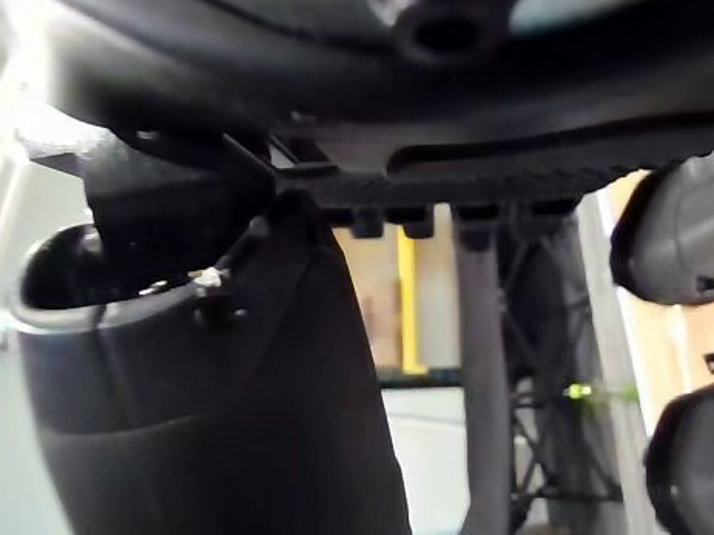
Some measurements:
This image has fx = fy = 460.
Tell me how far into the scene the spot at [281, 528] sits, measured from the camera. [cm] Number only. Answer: 7.0
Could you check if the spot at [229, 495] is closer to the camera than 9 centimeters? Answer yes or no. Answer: yes
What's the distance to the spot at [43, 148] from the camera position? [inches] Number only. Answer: 3.0
